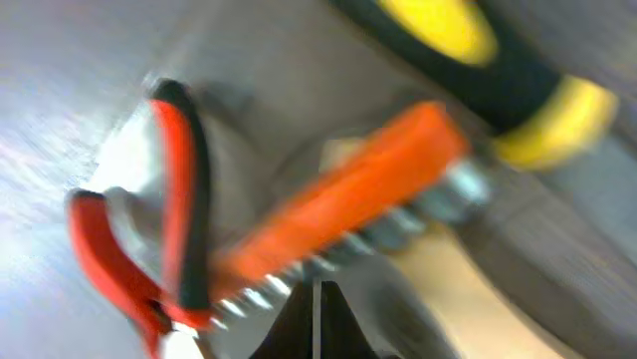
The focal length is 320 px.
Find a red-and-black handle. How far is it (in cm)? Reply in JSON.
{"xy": [189, 184], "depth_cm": 10.3}
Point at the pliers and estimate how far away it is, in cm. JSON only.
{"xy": [140, 294], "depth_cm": 11.2}
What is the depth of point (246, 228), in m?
0.126
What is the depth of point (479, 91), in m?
0.081
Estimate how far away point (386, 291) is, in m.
0.114
